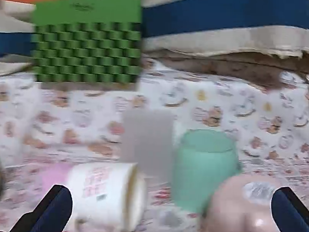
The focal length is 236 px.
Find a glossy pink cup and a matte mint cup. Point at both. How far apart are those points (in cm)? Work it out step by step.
Glossy pink cup: pixel (243, 231), depth ≈ 15.6 cm
Matte mint cup: pixel (202, 165), depth ≈ 27.7 cm
Difference across the image ≈ 3.3 cm
Depth difference = 27.7 − 15.6 = 12.1 cm
Straight-line distance = √(difference across the image² + depth difference²) = √(3.3² + 12.1²) = 12.5 cm
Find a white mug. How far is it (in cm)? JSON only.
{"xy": [105, 200], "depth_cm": 21.7}
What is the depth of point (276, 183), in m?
0.201
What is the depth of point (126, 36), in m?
0.329
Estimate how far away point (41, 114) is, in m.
0.373
